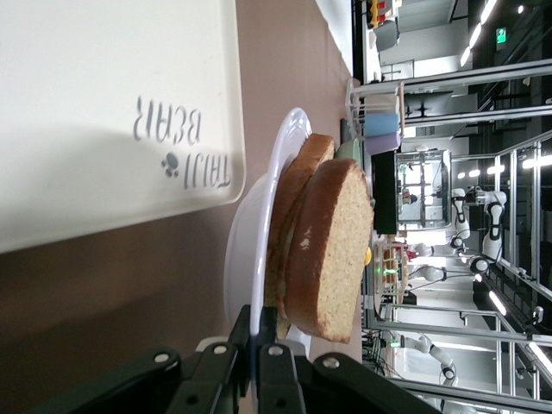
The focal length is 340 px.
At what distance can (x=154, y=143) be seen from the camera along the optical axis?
24.2 centimetres

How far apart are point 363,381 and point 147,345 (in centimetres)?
17.9

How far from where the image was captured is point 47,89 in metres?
0.169

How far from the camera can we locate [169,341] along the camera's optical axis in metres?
0.252

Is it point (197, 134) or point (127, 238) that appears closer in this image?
point (127, 238)

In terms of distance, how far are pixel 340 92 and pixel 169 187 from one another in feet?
2.773

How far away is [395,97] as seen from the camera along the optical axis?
3.548 ft

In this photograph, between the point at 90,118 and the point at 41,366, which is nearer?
the point at 41,366

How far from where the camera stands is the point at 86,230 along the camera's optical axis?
185mm

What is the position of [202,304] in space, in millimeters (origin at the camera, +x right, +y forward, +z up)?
(-68, 295, -83)

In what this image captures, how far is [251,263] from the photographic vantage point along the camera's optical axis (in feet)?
0.539

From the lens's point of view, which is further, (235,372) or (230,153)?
(230,153)

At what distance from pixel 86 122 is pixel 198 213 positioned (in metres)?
0.124

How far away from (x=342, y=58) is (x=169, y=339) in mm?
1027

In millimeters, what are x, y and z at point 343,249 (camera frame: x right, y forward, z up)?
(34, 177, -20)

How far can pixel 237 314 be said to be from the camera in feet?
0.565

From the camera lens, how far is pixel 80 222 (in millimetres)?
184
